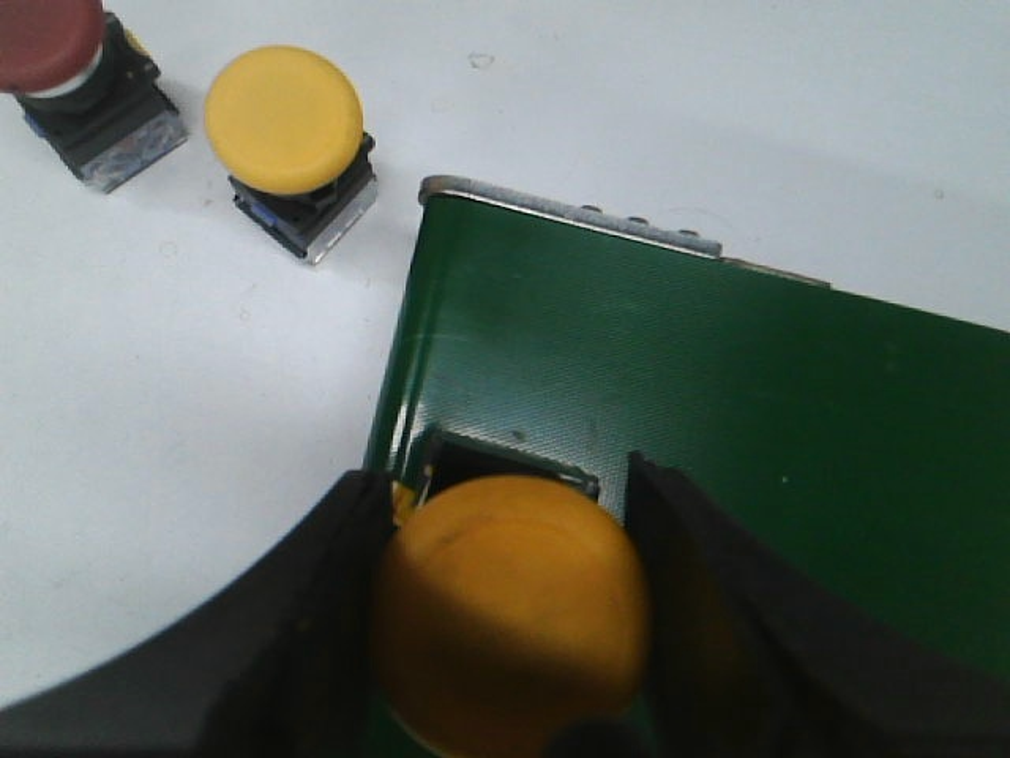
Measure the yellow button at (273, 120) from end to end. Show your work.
True span ≈ 3.8 cm
Edge pixels: (205, 120), (362, 120)
Span in pixels = 362 − 205 = 157 px
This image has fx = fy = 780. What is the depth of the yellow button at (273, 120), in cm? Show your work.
Distance from the camera = focal length × true span / span in pixels = 780 × 3.8 / 157 = 18.9 cm
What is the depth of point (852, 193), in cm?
30.3
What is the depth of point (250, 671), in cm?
6.3
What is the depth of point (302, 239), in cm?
23.8
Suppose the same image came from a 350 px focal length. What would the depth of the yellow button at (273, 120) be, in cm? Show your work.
Distance from the camera = focal length × true span / span in pixels = 350 × 3.8 / 157 = 8.5 cm
